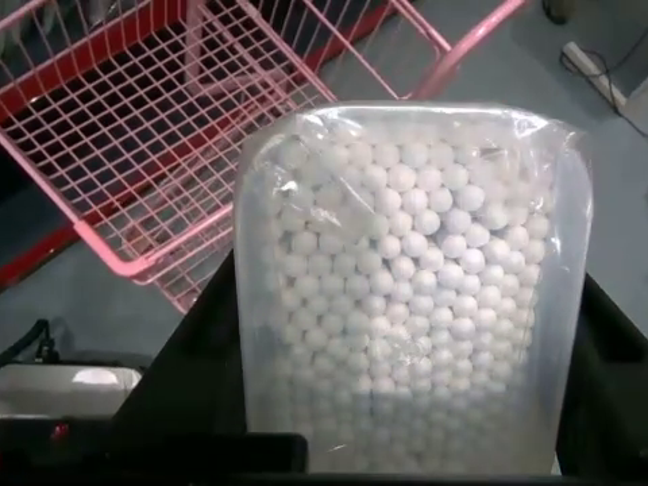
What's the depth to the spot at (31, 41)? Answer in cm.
70.9 cm
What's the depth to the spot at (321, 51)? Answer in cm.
124.3 cm
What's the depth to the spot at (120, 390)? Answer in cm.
89.2 cm
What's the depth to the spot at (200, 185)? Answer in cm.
115.9 cm
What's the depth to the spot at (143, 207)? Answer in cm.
114.6 cm
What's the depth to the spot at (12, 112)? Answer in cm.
74.1 cm
